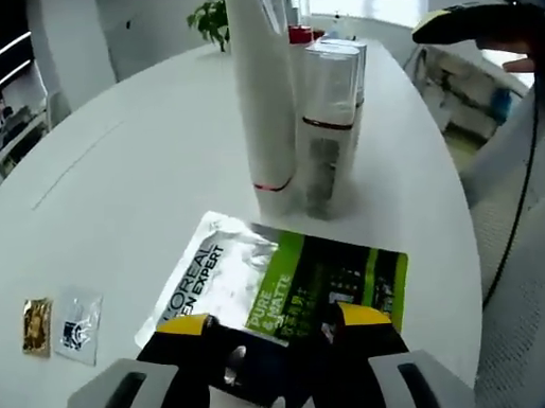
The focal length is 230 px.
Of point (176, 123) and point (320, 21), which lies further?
point (320, 21)

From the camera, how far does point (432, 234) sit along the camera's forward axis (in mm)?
153

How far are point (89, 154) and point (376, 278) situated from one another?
0.45m

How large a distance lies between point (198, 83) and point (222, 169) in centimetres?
36.7

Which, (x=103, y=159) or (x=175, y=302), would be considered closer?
(x=175, y=302)

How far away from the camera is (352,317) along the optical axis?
86mm

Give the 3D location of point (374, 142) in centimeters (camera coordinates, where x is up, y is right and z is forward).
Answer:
(7.3, 12.3, 24.3)

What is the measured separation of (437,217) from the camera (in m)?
0.16

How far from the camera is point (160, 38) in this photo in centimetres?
199.8

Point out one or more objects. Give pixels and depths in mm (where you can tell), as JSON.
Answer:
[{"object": "potted plant", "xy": [208, 16], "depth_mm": 618}, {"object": "tall white tube", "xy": [256, 77], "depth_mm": 96}, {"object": "red-collared pump bottle", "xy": [295, 9]}, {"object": "round white table", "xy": [134, 162], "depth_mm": 252}, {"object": "flat green-and-silver sachet pack", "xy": [288, 284], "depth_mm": 137}]

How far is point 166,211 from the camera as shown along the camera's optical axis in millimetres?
189

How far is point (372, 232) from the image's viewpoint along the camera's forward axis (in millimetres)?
161

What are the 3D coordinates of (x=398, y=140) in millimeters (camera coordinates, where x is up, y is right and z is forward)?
(80, 160, 246)

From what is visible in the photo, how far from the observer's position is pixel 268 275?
142 millimetres

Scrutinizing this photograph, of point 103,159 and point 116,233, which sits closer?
point 116,233

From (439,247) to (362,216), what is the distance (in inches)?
2.93

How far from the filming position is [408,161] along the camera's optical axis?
0.22m

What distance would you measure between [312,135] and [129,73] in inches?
141.52
